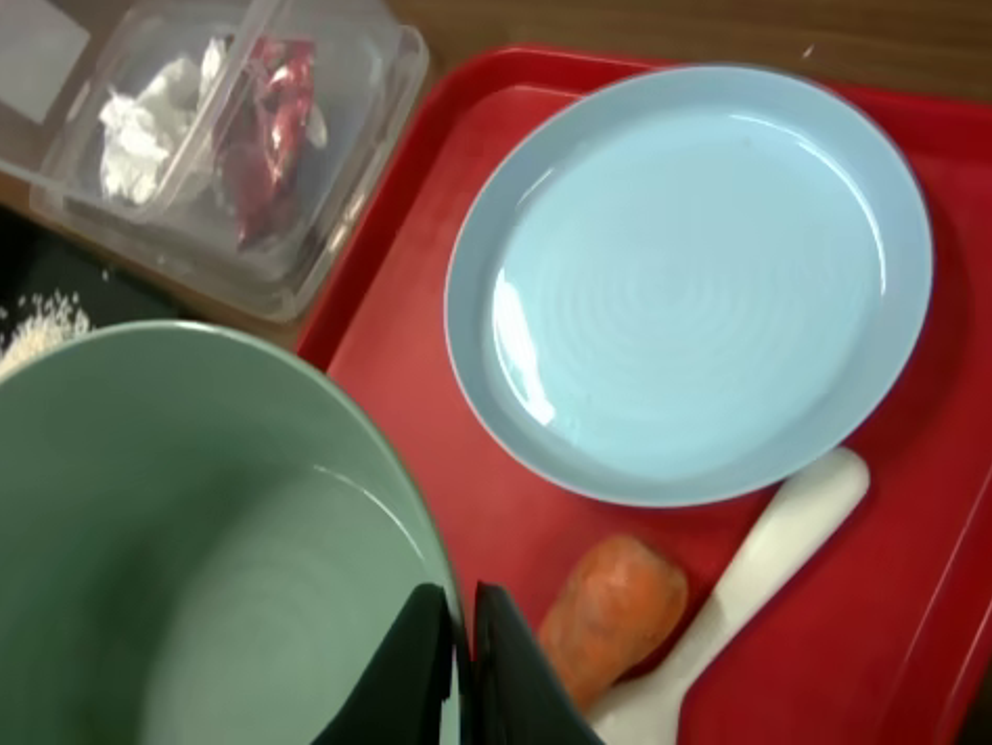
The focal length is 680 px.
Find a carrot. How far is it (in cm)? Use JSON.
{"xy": [612, 620], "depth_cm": 22.1}
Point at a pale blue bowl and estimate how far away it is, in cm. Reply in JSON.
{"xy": [689, 277], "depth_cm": 27.7}
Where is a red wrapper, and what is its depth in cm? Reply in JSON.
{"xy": [262, 137], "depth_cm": 33.4}
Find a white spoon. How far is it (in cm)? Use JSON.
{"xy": [635, 716], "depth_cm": 23.5}
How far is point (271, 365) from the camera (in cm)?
11.8
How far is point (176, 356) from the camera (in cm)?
12.5
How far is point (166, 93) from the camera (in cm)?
42.2
